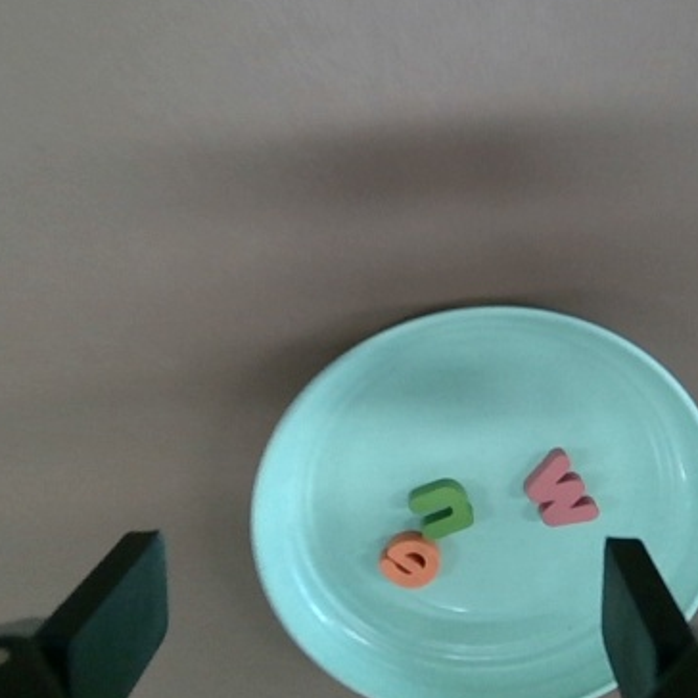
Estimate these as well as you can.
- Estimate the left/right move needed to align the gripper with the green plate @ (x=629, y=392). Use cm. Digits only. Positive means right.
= +9.2
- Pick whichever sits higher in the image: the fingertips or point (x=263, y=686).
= the fingertips
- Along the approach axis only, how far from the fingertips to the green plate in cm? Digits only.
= 15.0
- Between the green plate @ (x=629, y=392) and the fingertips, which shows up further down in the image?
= the fingertips
